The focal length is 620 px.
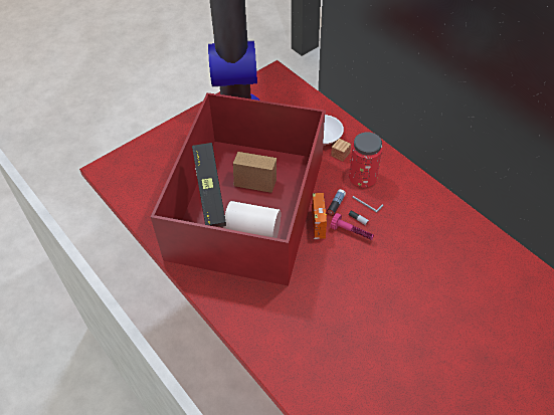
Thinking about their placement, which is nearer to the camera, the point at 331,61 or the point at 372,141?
the point at 372,141

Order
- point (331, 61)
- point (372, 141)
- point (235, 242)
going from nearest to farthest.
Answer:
1. point (235, 242)
2. point (372, 141)
3. point (331, 61)

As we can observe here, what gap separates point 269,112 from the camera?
60.94 inches

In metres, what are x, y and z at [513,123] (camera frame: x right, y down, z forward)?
(0.579, -0.207, 1.542)

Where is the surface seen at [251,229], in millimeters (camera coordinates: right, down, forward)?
(-56, 49, 1381)

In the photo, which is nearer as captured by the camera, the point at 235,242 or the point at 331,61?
the point at 235,242

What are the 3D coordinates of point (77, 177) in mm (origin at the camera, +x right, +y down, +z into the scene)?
(-821, -125, 2556)

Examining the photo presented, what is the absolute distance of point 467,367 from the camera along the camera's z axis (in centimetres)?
127.9

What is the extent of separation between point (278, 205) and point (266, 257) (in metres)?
0.240

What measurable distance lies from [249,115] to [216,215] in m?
0.341

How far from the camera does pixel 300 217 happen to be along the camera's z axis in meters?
1.392

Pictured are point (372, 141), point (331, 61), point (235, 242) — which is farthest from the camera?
point (331, 61)

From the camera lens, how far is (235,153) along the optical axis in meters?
1.654

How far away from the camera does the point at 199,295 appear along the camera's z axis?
1.391 m

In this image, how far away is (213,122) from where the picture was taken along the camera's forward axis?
63.93 inches

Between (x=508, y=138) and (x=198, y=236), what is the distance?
0.825 metres

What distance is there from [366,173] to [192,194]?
436 mm

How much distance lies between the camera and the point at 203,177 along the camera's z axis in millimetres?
1368

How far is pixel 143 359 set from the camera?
1.118 metres

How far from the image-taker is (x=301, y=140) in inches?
62.98

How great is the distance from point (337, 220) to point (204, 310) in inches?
14.77

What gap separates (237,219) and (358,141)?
35.4 cm
